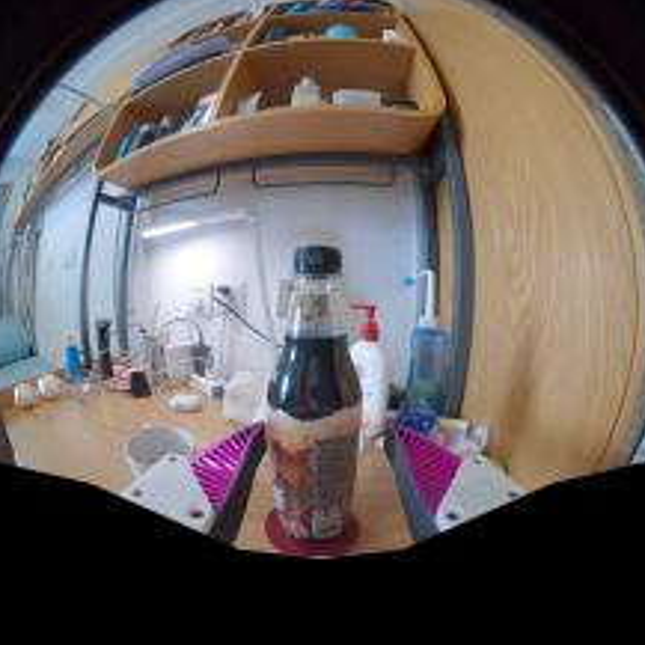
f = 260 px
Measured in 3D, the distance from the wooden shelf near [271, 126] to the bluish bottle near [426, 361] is 49.6 centimetres.
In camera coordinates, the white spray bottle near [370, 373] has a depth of 36.5 centimetres.
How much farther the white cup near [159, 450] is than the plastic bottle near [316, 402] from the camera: 9.5 centimetres.
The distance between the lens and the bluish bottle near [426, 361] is 41.1 centimetres.
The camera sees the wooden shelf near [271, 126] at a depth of 35.8 centimetres.
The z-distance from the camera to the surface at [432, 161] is 43.6 centimetres.
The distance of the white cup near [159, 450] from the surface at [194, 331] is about 45.9 centimetres.
